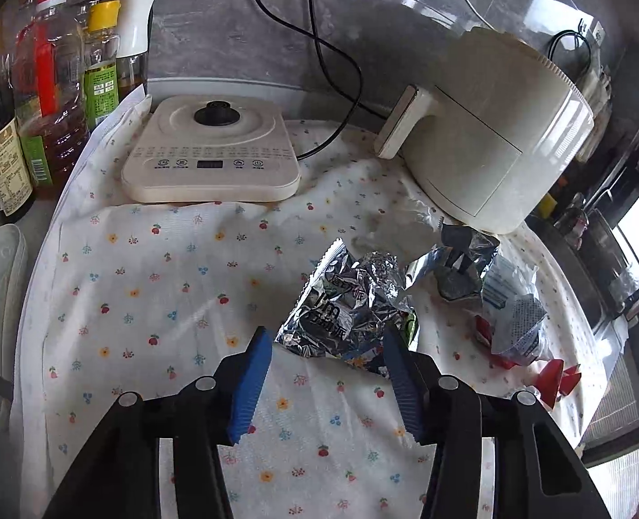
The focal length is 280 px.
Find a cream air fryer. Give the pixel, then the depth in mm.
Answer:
[495, 146], 243 mm

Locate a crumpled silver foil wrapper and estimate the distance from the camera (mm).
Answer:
(344, 311), 175 mm

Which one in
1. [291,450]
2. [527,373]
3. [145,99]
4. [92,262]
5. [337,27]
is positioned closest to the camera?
[291,450]

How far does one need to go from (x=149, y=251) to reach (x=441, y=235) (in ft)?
0.77

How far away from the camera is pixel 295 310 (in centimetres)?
16.8

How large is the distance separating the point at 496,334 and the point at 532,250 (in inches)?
10.43

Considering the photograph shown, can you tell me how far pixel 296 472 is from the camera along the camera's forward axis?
0.12 m

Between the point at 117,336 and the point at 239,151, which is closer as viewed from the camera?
the point at 117,336

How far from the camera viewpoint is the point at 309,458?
129mm

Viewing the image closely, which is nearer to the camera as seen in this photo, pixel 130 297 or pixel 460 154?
pixel 130 297

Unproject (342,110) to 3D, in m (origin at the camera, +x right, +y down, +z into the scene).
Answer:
(0.037, -0.243, 0.400)

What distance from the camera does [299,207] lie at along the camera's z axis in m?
0.25

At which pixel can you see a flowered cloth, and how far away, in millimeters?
(156, 289), 167 millimeters

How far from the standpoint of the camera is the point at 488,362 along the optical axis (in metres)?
0.21

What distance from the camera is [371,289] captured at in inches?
6.90

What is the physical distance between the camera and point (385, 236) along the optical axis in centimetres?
24.7

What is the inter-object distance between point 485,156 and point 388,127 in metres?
0.13

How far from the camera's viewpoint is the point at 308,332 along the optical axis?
0.562ft

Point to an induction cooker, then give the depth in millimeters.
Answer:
[212, 151], 238 millimeters

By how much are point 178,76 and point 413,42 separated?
0.37 metres

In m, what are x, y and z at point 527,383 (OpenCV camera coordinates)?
(0.213, 0.127, 0.201)
